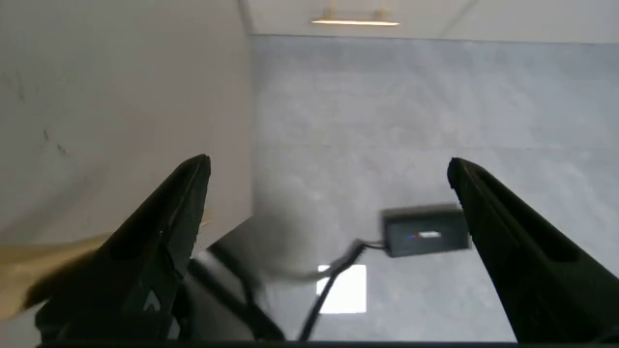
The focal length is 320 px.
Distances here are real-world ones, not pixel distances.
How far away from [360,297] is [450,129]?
475mm

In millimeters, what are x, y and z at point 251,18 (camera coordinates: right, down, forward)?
(-108, -297, 604)

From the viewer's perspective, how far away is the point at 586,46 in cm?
81.9

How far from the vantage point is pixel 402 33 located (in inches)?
26.80

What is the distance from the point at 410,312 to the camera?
75.9 cm

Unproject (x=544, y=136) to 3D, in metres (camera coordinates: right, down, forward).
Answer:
(0.631, -0.096, 0.831)

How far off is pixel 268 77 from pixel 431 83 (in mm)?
411

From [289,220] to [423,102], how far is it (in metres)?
0.45

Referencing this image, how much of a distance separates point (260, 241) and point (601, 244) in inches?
35.41

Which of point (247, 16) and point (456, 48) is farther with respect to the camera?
point (456, 48)

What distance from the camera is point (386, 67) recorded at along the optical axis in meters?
0.78

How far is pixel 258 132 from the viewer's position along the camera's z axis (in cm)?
76.3

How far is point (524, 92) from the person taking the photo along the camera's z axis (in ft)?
2.67

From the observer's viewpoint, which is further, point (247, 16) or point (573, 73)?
point (573, 73)

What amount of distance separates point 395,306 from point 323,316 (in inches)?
6.87

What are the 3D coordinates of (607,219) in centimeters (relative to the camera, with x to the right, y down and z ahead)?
(81.3, 12.8, 84.2)

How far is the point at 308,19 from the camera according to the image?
1.987 ft

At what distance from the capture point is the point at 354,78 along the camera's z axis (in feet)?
2.56

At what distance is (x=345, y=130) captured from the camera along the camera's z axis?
2.551ft

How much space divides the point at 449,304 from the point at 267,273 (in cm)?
45.1
